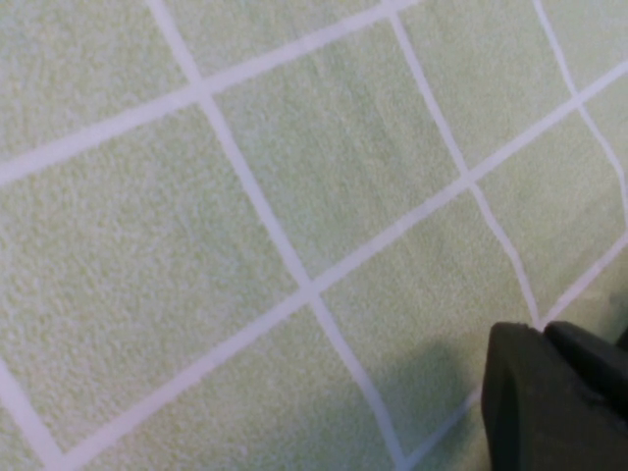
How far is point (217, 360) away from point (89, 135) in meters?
0.04

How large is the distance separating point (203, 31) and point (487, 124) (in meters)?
0.07

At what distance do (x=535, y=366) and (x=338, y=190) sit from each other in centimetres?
4.6

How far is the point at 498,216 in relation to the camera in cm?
13.4

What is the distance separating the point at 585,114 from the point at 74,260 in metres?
0.13

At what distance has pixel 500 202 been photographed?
135 millimetres

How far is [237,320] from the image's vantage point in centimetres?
10.0

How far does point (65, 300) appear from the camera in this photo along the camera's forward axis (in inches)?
3.41

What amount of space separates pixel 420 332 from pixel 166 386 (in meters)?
0.05

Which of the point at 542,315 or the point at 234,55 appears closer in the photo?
the point at 234,55

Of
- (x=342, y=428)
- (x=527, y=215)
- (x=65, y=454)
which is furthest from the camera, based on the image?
(x=527, y=215)

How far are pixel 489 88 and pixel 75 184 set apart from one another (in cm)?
9.4

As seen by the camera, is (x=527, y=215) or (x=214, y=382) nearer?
(x=214, y=382)

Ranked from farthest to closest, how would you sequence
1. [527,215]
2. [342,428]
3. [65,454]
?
[527,215] → [342,428] → [65,454]

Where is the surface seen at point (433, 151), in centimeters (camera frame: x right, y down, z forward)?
(2.6, -2.0, 12.6)

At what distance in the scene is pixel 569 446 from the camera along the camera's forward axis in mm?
78

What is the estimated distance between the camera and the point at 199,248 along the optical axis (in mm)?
98

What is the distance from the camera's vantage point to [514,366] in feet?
0.33

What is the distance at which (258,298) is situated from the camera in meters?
0.10

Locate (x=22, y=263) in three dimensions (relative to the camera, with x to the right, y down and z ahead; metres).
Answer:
(-0.041, 0.003, 0.084)

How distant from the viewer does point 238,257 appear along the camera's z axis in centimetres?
10.1

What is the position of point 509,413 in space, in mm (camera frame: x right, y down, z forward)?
(33, 28, 98)

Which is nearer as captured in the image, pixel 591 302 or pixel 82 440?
pixel 82 440
